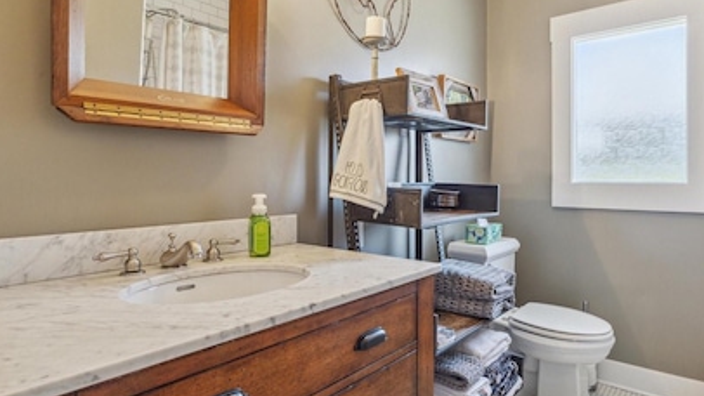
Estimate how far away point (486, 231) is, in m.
2.160
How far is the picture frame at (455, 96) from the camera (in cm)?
227.1
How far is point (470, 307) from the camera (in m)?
1.666
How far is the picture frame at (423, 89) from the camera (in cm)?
157.5
